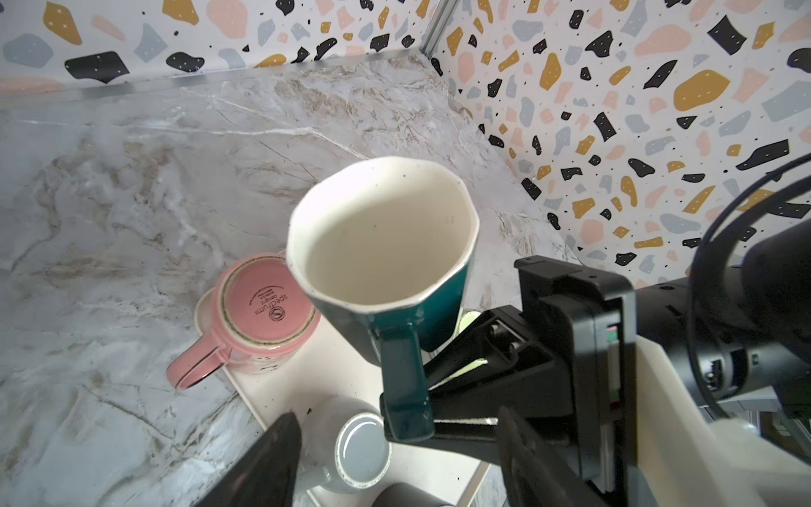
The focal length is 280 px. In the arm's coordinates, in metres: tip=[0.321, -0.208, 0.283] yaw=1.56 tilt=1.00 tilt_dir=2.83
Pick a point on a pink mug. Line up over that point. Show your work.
Pink mug: pixel (266, 315)
Going straight down, the gripper lands at: (392, 431)
Gap right in the image ≈ -0.048 m
Gap up in the image ≈ 0.076 m
Image right, in the arm's axes = (cos(yaw), sin(yaw)) = (cos(1.56), sin(1.56)) = (0.011, 1.000)
Image up, in the arm's axes = (-sin(yaw), cos(yaw)) = (-1.000, 0.011)
Move = gap right × image right + gap up × image up = -0.048 × (0.011, 1.000) + 0.076 × (-1.000, 0.011) = (-0.077, -0.047) m
Goal = tip + move = (0.321, -0.208) + (-0.077, -0.047) = (0.244, -0.255) m
Distance to move = √((-0.077)² + (-0.047)²) = 0.090 m
Already lined up (within 0.02 m)? 0.090 ≥ 0.02, so no
